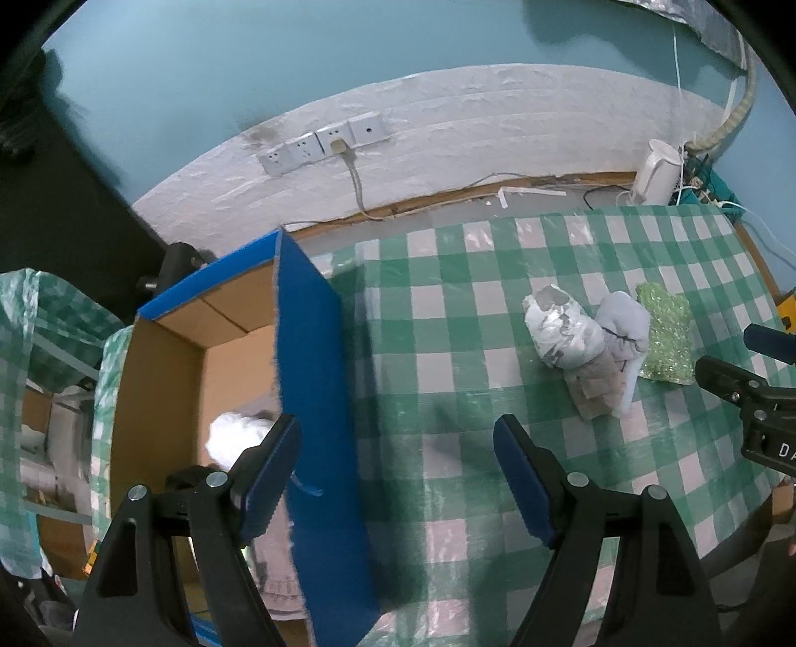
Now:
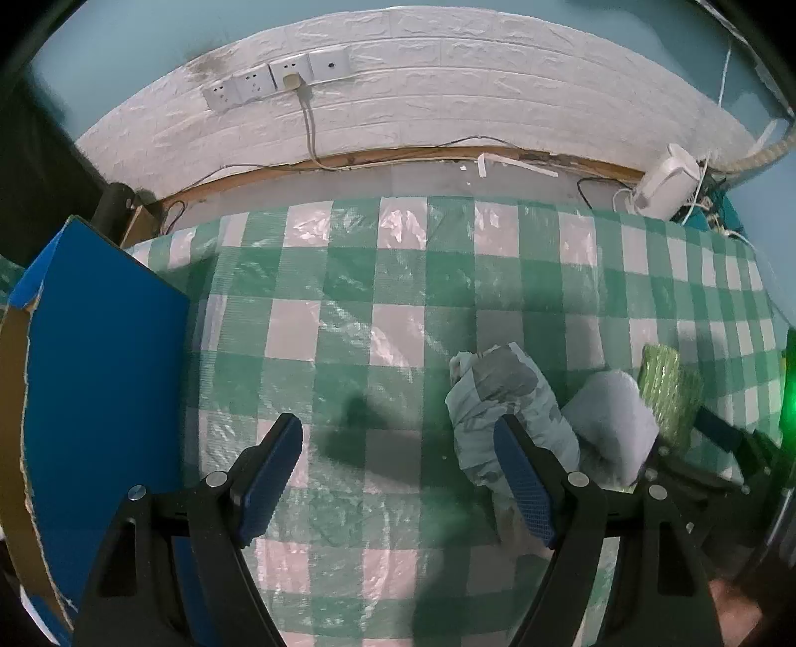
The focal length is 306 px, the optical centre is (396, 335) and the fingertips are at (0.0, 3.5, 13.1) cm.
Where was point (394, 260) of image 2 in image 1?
[478, 257]
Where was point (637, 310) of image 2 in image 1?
[627, 265]
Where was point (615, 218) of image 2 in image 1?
[600, 212]
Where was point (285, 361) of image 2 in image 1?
[427, 319]
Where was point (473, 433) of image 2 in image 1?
[544, 330]
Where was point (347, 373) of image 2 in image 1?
[466, 321]
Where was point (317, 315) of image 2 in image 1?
[441, 292]
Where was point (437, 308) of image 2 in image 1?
[508, 280]
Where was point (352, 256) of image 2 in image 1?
[454, 258]
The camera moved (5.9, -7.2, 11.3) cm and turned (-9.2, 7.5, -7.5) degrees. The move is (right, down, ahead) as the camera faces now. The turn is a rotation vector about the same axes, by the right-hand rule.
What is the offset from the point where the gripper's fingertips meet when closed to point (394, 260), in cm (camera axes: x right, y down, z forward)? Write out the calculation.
Match in image 1: (478, 257)
Lens distortion: too large to triangulate
Estimated depth: about 18.0 cm
Right of the camera = (x - centre x) * depth / focal length = (394 - 396) * 18.0 / 306 = -0.1 cm
Down from the camera = (y - centre y) * depth / focal length = (260 - 335) * 18.0 / 306 = -4.4 cm
From the fingertips = (right, down, depth) - fingertips = (-0.1, -4.4, 18.0) - (0.0, 3.5, 13.1) = (-0.1, -7.9, 4.9) cm
Is that point where the fingertips would close? no
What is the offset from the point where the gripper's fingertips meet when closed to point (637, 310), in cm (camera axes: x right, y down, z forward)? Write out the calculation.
Match in image 1: (627, 265)
Lens distortion: too large to triangulate
Estimated depth: about 17.2 cm
Right of the camera: about 17.6 cm
Down from the camera: about -1.8 cm
From the fingertips = (right, down, depth) - fingertips = (17.6, -1.8, 17.2) - (0.0, 3.5, 13.1) = (17.6, -5.3, 4.1) cm
Is that point where the fingertips would close? no
